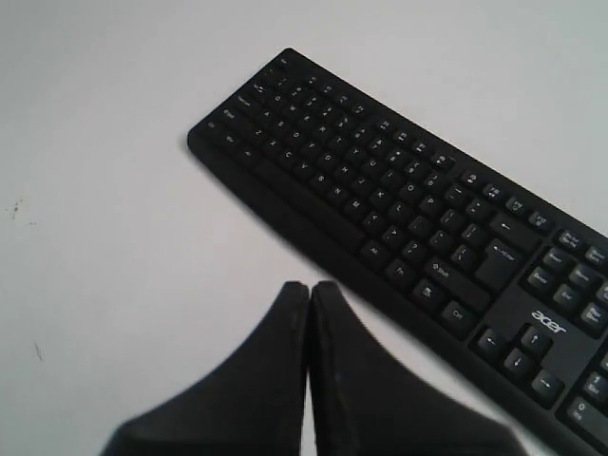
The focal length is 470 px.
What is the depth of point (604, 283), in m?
0.32
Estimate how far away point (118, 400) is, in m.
0.34
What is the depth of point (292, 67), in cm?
44.9
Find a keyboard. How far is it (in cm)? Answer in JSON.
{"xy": [488, 273], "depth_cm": 33.1}
